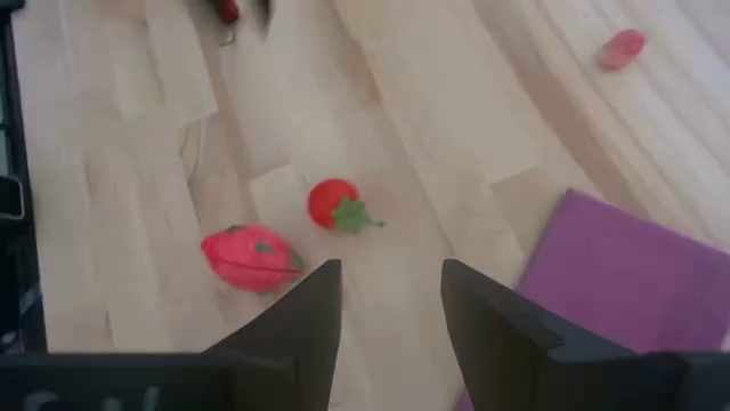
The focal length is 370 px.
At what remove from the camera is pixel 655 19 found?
305mm

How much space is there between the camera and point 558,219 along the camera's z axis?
0.880 feet

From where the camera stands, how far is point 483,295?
3.18 inches

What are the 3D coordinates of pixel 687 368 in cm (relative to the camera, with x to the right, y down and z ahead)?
(3.2, 1.6, 3.6)

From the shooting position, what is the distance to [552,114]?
0.30 m

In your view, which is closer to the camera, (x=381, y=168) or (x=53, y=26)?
(x=381, y=168)

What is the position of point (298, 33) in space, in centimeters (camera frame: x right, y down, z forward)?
(-6.1, -16.6, 35.3)

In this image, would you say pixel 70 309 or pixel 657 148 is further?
pixel 70 309

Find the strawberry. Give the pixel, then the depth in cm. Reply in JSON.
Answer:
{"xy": [334, 204], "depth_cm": 26.8}

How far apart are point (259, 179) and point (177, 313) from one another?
0.13 metres

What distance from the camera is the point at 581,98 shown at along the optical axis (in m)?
0.30

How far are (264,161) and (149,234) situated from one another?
0.384ft

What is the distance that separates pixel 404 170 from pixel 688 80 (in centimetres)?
23.3

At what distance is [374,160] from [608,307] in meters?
0.20

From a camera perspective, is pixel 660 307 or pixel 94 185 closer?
pixel 660 307

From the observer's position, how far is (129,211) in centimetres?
32.7

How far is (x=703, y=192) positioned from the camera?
26.4cm

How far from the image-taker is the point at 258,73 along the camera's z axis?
346 millimetres
